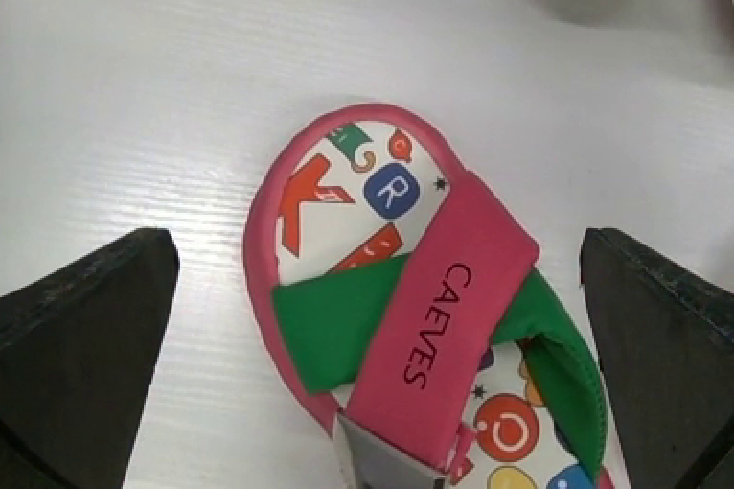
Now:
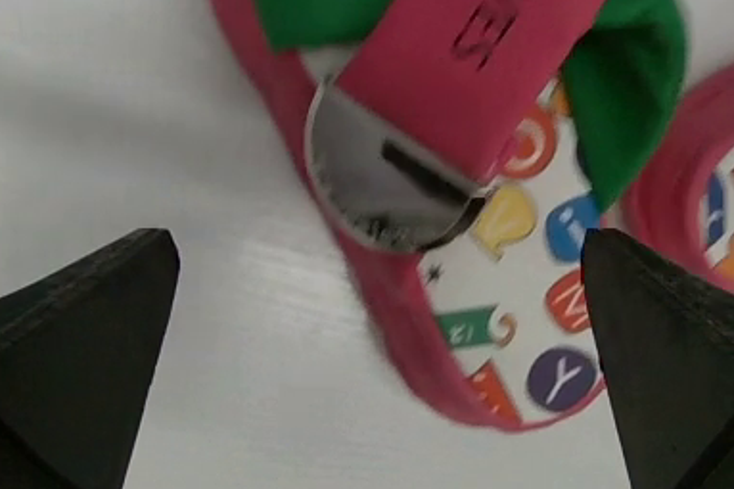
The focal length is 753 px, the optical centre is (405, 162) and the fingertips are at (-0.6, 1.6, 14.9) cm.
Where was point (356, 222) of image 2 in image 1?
out of view
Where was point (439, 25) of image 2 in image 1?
[393, 363]
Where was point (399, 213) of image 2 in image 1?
out of view
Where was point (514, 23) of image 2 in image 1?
[437, 354]
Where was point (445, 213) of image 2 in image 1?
out of view
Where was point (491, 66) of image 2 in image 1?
[428, 385]
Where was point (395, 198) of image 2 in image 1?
out of view
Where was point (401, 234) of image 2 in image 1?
out of view
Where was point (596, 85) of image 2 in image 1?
[554, 377]
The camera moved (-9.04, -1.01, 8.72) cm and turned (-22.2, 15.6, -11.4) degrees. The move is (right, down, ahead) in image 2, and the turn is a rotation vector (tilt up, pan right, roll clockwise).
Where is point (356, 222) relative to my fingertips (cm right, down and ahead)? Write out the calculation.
In image 1: out of view, so can't triangulate
Depth by eye ≈ 19.6 cm
Right of the camera = (x − centre x) × depth ÷ focal length = (356 − 405) × 19.6 ÷ 753 = -1.3 cm
Down from the camera = (y − centre y) × depth ÷ focal length = (222 − 162) × 19.6 ÷ 753 = 1.6 cm
Offset = (right, down, depth) − fingertips = (-1.3, 1.6, 19.6) − (-0.6, 1.6, 14.9) = (-0.7, 0.0, 4.7) cm
Between the fingers? no
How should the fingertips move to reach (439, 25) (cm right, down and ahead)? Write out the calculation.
In image 1: (393, 363)
Lens distortion: small
With the camera's turn undone = (393, 363) rotated by (22.2, -15.6, 11.4) degrees = (172, 41)
Shift in x = 172 − 439 = -267 px
Pixels from centre = 172 − 405 = -233 px
Depth = (focal length × move right − pixels from centre × move ahead) ÷ shift = (753 × (-9.04) − (-233) × 8.72) ÷ (-267) = (-6807.12 − (-2031.76)) ÷ (-267) = -4775.36 ÷ (-267) = 17.9 cm
Right of the camera = (x − centre x) × depth ÷ focal length = (439 − 405) × 17.9 ÷ 753 = 0.8 cm
Down from the camera = (y − centre y) × depth ÷ focal length = (25 − 162) × 17.9 ÷ 753 = -3.3 cm
Offset = (right, down, depth) − fingertips = (0.8, -3.3, 17.9) − (-0.6, 1.6, 14.9) = (1.4, -4.9, 3.0) cm
Between the fingers? no
